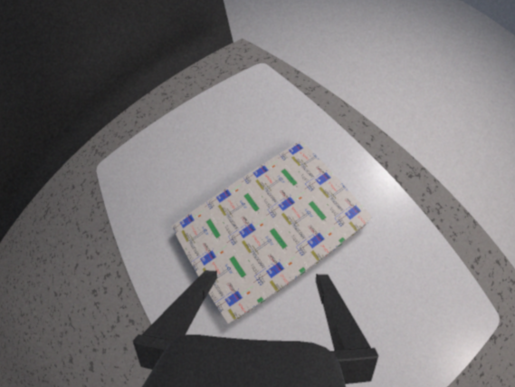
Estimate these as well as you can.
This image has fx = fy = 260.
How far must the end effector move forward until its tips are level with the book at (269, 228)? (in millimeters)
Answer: roughly 163 mm
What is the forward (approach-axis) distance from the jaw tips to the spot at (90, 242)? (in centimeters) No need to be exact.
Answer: roughly 19 cm
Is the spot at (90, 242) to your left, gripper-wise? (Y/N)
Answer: Y
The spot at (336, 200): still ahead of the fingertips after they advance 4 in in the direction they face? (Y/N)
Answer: Y
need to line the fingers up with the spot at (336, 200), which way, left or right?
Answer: right
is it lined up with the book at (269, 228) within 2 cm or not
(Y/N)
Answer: Y
